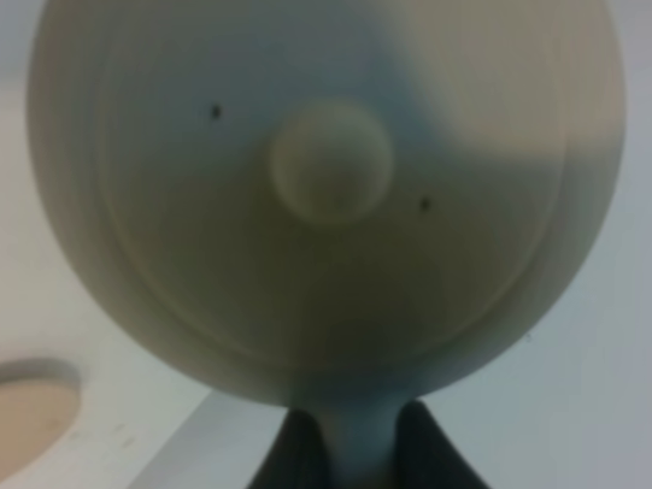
Query: What's the depth of the spot at pixel <5, 481> in this frame?
Result: Approximately 41.2cm.
Query: Tell me the distance from the camera to the spot at pixel <176, 390>.
Result: The depth is 46.8cm.
Query: Depth check: which is nearer the camera, the spot at pixel <3, 336> or the spot at pixel <640, 329>?
Result: The spot at pixel <3, 336> is in front.
Query: ok so the spot at pixel <4, 296> and the spot at pixel <118, 453>, which one is further away from the camera in this shot
Result: The spot at pixel <118, 453>, by depth.
Query: Distance from the spot at pixel <6, 224> to the spot at pixel <3, 336>?
Result: That's roughly 6.9cm.
Query: what's the real distance the spot at pixel <5, 481> to the spot at pixel <176, 390>
Result: approx 10.9cm
